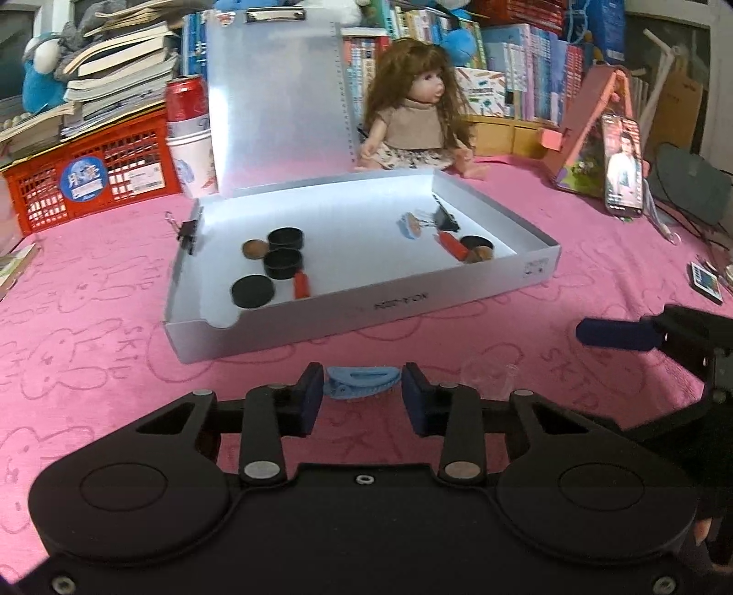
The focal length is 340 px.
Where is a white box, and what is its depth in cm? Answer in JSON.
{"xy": [367, 308], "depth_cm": 21.4}
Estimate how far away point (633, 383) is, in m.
0.175
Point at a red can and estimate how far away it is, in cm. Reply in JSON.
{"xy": [186, 99], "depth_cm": 36.4}
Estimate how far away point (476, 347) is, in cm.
21.1
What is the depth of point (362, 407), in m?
0.175
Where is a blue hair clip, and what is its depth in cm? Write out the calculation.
Pixel: (360, 382)
Opposite edges: (362, 367), (362, 398)
Size in pixels = 398 - 367 = 31 px
Actual size ≈ 1.5 cm
Distance = focal length · actual size / size in pixels = 340 · 1.5 / 31 = 16.5 cm
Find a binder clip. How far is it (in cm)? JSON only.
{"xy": [445, 219], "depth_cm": 34.0}
